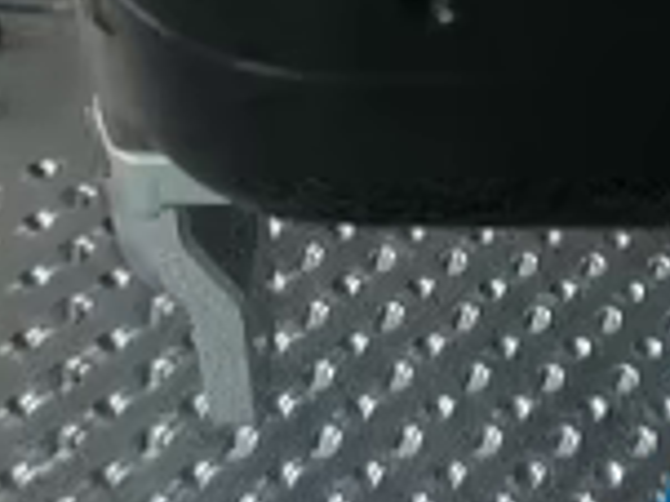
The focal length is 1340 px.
Prompt: Is the camera more than 500mm away from pixel (663, 339)? True or false?
Response: false

Prompt: Looking at this photo, what's the depth of pixel (437, 273) in mm?
Response: 364mm

Prompt: How far off is pixel (454, 473) from whoever took this picture in mm?
Response: 321mm

Prompt: Tell me the distance from the camera to pixel (401, 357). (Unit: mm)
Response: 342mm

Prompt: Please report the distance between the lens and pixel (188, 464). (Unit: mm)
Response: 312mm

Prompt: Estimate the true distance between pixel (388, 246) and pixel (401, 357). (Unit: mm)
Response: 39mm

Prompt: the depth at pixel (388, 246) in mm?
Response: 368mm

Prompt: I'd like the distance from the camera to pixel (73, 219). (Unit: mm)
Response: 362mm

